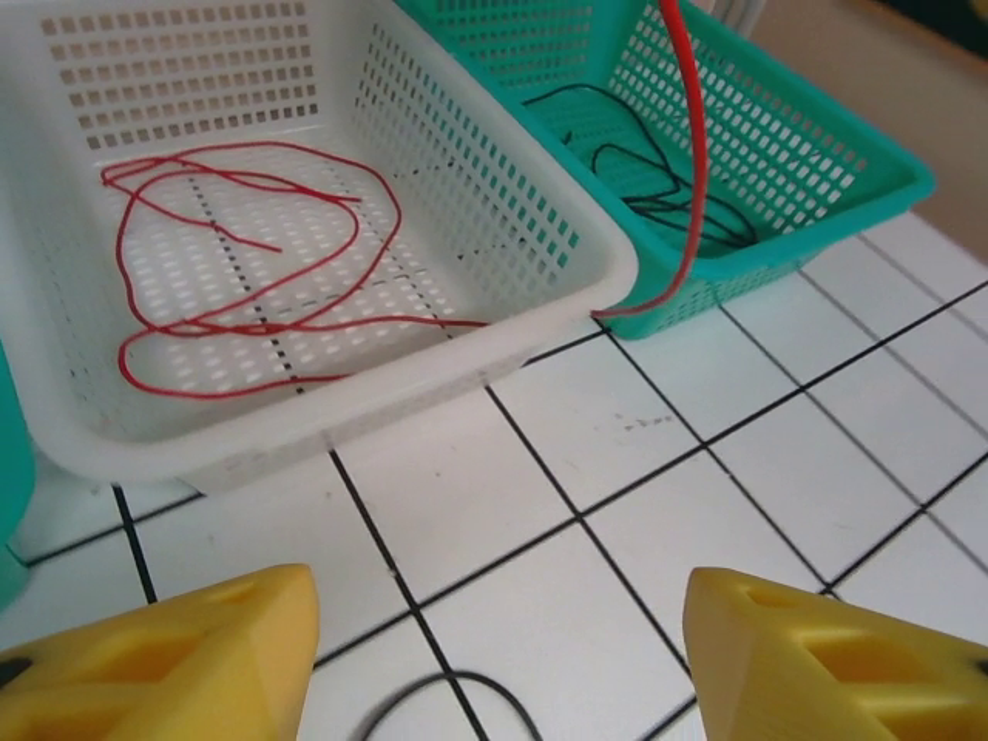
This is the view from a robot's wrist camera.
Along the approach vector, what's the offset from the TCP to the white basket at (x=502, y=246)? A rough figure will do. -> 30 cm.
